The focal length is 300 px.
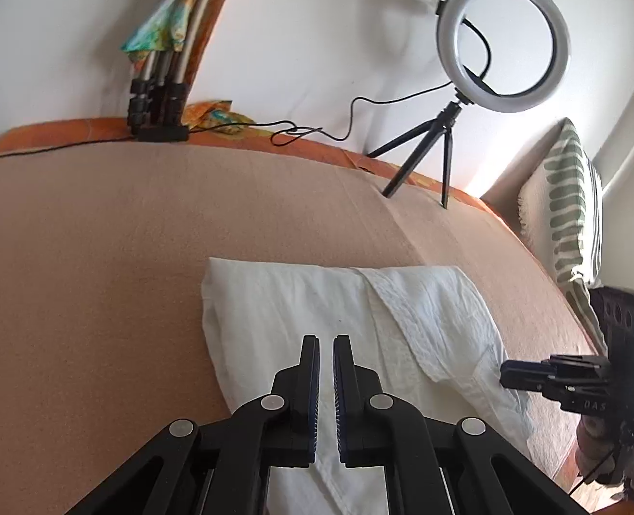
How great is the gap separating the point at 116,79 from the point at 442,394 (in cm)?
53.6

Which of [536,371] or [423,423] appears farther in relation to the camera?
[536,371]

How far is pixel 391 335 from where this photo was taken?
205 millimetres

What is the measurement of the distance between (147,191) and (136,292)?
0.401ft

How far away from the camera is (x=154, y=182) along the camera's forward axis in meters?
0.26

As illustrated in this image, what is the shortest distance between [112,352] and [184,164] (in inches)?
9.12

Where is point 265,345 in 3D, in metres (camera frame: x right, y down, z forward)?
(-0.028, 0.048, 0.157)

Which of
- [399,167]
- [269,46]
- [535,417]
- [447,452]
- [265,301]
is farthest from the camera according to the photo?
[399,167]

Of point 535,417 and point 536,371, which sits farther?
point 535,417

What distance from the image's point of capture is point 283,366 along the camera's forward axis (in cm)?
15.0

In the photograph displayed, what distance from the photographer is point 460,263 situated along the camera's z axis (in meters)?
0.39

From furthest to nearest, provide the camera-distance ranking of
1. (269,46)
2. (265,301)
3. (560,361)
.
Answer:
(269,46) → (560,361) → (265,301)

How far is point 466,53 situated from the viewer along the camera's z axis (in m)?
0.42

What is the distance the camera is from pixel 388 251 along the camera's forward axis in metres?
0.34

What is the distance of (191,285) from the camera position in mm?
202

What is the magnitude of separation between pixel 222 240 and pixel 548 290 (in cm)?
69.0

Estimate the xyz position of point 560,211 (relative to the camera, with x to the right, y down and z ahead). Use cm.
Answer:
(72.9, -14.7, 66.0)

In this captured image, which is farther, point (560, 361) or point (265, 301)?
point (560, 361)

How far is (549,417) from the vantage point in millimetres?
235

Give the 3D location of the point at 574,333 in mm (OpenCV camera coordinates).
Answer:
(564, 161, 450)

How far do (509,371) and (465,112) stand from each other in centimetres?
55.9

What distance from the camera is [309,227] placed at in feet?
1.01

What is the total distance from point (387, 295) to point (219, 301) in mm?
128
